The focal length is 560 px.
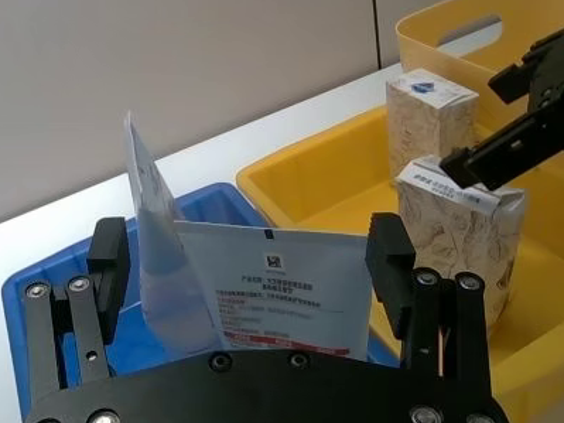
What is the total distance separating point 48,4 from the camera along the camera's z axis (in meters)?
0.469

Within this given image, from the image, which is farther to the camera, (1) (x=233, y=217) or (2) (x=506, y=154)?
(1) (x=233, y=217)

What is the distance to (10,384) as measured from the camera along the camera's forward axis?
1.266 ft

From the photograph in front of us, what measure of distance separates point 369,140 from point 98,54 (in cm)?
26.9

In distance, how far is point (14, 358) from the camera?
32.6cm

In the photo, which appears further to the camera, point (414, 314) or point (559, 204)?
point (559, 204)

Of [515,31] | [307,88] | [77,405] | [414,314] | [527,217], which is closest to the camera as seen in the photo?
[77,405]

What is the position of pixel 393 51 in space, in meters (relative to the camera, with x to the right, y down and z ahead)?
(0.145, -0.209, 0.726)

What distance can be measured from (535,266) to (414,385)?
12.87 inches

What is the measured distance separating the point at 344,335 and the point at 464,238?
13.3 centimetres

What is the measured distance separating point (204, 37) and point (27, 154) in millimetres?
215

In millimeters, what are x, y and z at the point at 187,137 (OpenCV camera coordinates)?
(-106, -83, 613)

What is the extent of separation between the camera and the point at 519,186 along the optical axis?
1.360ft

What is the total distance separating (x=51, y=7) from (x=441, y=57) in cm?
33.7

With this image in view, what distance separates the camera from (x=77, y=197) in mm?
555

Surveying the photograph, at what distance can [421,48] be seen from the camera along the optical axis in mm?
433

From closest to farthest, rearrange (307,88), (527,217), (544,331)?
(544,331) → (527,217) → (307,88)

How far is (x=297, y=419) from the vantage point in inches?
4.40

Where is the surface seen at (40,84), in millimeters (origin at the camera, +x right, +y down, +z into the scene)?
(-227, -119, 497)

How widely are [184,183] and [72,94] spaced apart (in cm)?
14.0

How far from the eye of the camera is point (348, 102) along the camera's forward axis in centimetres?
65.9

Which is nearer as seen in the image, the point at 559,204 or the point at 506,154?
the point at 506,154

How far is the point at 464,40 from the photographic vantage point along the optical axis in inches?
30.14
